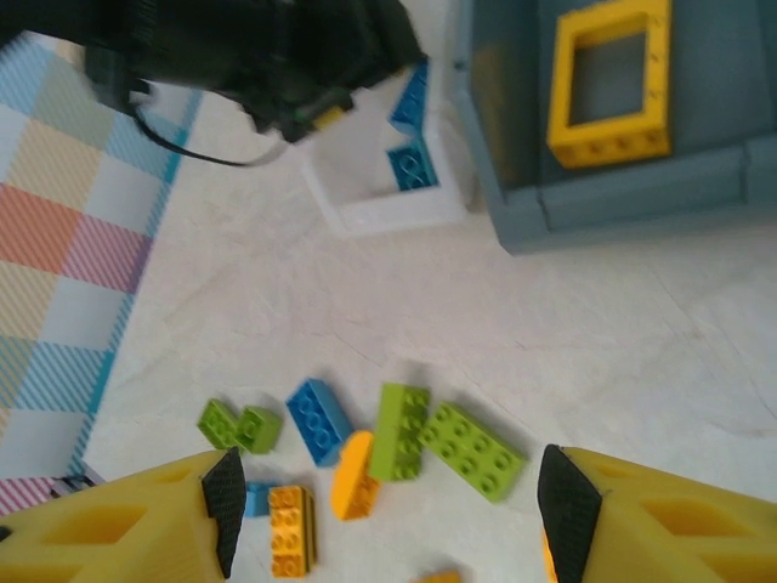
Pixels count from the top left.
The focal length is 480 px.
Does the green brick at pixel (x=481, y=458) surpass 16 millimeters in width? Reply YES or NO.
YES

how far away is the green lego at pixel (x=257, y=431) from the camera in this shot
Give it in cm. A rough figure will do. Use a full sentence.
The camera sees the green lego at pixel (x=257, y=431) at a depth of 40 centimeters.

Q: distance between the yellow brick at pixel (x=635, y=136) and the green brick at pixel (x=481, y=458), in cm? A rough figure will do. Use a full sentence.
The straight-line distance between the yellow brick at pixel (x=635, y=136) and the green brick at pixel (x=481, y=458) is 21 centimeters.

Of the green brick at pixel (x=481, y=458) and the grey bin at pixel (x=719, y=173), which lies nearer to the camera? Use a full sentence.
Looking at the green brick at pixel (x=481, y=458) and the grey bin at pixel (x=719, y=173), the camera sits closer to the grey bin.

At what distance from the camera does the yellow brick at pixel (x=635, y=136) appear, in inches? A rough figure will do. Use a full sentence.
The yellow brick at pixel (x=635, y=136) appears at a camera distance of 11 inches.

